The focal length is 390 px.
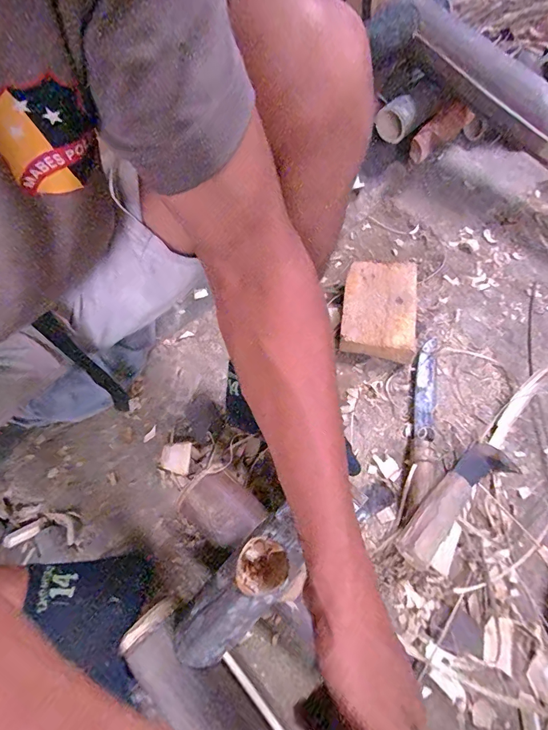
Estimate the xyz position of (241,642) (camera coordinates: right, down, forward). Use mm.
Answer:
(-39, 340, 473)

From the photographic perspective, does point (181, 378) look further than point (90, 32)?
Yes

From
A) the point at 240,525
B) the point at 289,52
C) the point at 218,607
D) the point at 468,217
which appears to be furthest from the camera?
the point at 468,217

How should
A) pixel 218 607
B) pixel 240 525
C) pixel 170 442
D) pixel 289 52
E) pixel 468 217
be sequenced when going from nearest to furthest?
pixel 289 52, pixel 218 607, pixel 240 525, pixel 170 442, pixel 468 217

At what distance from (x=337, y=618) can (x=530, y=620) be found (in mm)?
382

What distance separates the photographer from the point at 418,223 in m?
0.769

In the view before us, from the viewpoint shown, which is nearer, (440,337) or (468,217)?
(440,337)

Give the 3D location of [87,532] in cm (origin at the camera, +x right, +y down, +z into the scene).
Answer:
(-26.0, 23.4, 53.8)

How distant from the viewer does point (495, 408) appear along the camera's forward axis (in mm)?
584

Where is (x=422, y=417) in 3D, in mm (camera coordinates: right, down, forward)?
(220, 78, 575)

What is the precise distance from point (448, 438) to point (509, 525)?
13.1 cm

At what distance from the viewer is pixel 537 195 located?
2.462 ft

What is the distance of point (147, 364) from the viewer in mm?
633

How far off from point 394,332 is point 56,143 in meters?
0.500

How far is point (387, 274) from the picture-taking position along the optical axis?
0.650 meters

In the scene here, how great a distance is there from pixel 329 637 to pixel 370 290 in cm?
51.3

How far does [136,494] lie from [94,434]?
0.119 meters

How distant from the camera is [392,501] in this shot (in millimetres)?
535

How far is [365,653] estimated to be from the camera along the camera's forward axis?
0.760 ft

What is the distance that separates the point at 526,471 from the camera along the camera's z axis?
21.39 inches

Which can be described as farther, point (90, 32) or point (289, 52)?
point (289, 52)

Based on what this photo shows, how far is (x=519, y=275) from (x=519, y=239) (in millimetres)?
75

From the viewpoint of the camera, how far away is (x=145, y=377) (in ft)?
2.044
